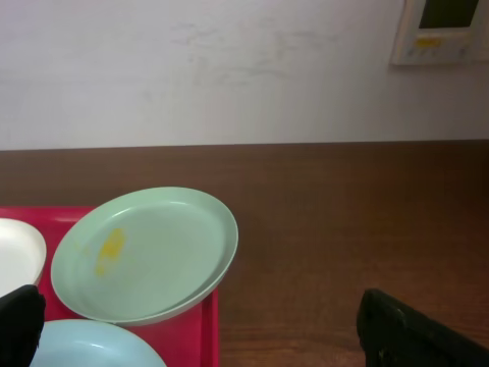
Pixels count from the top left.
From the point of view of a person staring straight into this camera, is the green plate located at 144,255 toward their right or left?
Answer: right
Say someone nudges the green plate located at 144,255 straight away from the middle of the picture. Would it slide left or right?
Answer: left
